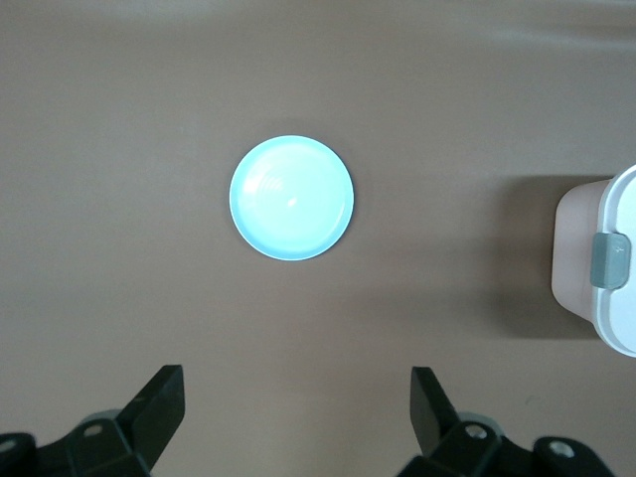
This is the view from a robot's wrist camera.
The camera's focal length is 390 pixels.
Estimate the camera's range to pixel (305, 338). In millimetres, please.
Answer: approx. 613 millimetres
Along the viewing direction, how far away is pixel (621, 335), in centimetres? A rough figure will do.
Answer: approx. 45 centimetres
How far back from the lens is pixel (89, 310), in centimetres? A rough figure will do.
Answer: approx. 61 centimetres
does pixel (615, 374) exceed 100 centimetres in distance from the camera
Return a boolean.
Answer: false
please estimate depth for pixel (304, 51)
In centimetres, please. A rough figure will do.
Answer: approx. 57 centimetres
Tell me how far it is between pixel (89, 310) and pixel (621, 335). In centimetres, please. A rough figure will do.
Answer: approx. 74 centimetres
